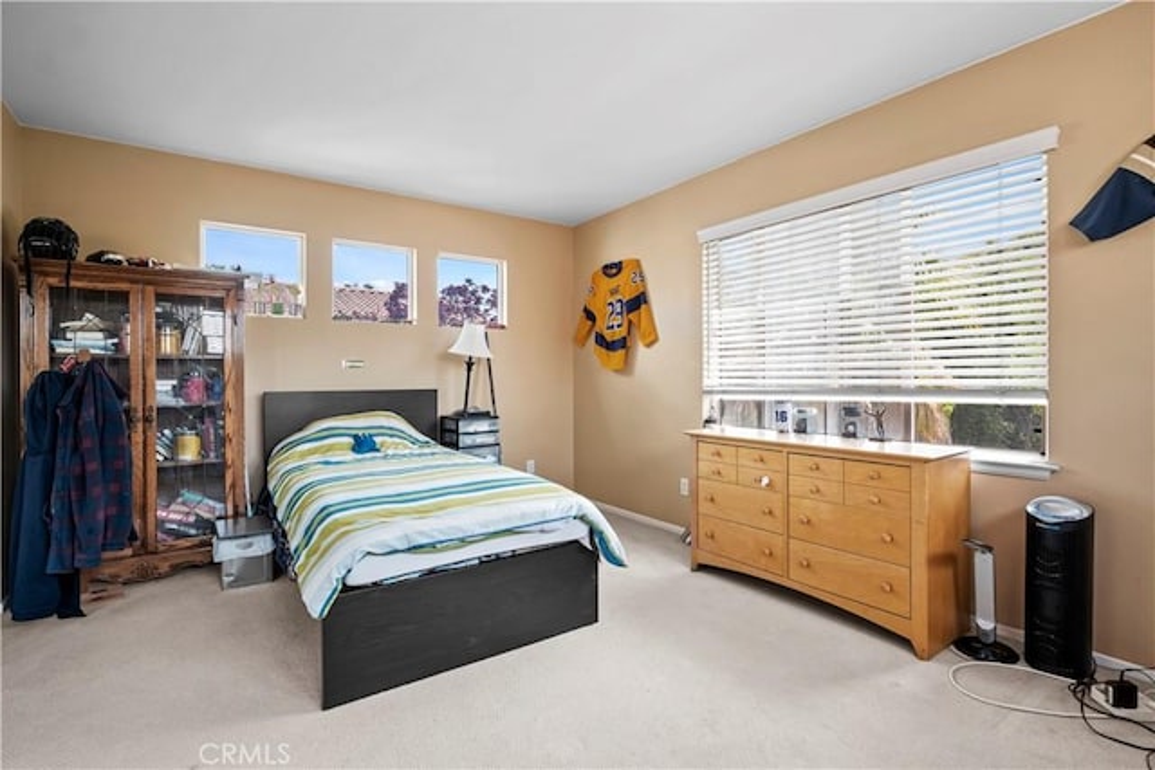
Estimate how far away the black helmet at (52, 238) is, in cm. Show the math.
Endpoints: (18, 238), (79, 238)
True size ≈ 32.9 cm
Size in the image = 79 − 18 = 61 px
Focal length ≈ 550 px
Distance from the camera = focal length × true size / size in the image = 550 × 32.9 / 61 = 296.6 cm
